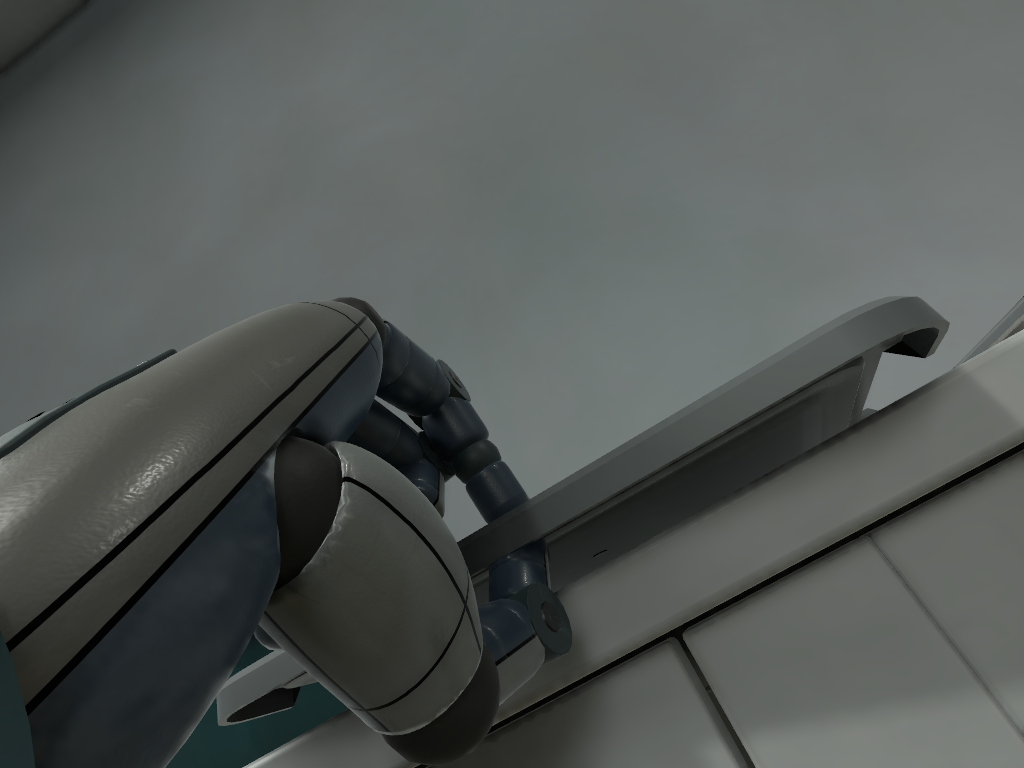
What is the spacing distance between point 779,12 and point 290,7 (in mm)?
863

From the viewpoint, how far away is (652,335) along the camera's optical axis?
0.623 meters

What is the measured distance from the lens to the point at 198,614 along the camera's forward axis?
0.194 ft

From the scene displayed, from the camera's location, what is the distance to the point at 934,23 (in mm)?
628

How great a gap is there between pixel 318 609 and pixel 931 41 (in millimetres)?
828

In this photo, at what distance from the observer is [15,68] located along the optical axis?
140.2 cm

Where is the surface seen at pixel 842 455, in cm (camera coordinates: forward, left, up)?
(14.5, -8.3, -1.8)

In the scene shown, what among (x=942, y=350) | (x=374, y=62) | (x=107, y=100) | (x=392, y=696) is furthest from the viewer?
(x=107, y=100)

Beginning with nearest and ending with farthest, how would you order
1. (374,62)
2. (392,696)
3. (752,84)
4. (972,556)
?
(392,696) < (972,556) < (752,84) < (374,62)

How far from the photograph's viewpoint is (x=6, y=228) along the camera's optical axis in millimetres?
1169

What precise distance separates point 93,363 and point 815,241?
105.4cm

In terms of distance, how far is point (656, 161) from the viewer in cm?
69.3

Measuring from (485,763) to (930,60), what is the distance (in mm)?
786

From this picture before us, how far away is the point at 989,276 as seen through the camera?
1.740 feet

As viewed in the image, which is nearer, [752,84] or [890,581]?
[890,581]

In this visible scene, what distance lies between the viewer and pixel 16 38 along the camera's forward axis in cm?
138.2

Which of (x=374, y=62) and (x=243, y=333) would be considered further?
(x=374, y=62)

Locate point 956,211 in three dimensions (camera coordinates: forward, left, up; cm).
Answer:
(55.8, -43.0, 16.7)

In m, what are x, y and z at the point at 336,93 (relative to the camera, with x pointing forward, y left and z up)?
(0.945, 0.287, 0.476)

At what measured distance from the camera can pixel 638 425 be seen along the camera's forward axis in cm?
59.7

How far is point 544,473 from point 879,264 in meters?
0.393

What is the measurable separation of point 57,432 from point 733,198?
26.91 inches

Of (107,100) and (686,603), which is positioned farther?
(107,100)
